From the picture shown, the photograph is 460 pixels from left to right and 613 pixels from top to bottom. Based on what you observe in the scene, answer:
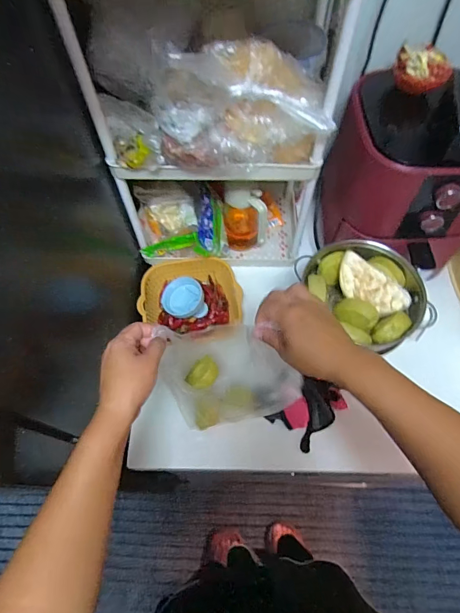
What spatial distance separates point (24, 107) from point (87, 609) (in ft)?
1.762

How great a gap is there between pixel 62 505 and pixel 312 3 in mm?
708

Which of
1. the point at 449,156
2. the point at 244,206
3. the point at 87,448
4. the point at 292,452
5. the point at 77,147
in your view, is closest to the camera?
the point at 87,448

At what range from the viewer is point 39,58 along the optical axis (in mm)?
447

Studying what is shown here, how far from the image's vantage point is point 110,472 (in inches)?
14.43

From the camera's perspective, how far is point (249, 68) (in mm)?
447

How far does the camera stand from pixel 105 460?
0.363 meters

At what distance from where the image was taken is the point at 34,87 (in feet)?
1.503

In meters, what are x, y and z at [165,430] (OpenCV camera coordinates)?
(-0.113, 0.217, 0.644)

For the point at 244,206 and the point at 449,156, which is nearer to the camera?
the point at 449,156

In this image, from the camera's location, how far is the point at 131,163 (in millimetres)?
534

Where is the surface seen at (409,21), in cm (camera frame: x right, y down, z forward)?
(27.1, -43.1, 55.9)

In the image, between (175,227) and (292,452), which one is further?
(175,227)

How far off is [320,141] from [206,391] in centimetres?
41.1

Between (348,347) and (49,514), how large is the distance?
32.2cm

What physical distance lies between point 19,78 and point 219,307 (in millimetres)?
463

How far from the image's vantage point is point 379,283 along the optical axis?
1.742 feet

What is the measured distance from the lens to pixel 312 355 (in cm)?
38.3

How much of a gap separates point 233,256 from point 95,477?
1.825 ft

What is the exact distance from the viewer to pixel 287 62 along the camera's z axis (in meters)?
0.464

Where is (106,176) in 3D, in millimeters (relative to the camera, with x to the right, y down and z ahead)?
(-204, -214, 608)

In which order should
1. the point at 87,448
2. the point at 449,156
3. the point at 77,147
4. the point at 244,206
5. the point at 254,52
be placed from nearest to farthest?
the point at 87,448, the point at 254,52, the point at 449,156, the point at 77,147, the point at 244,206

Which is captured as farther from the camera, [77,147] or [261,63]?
[77,147]
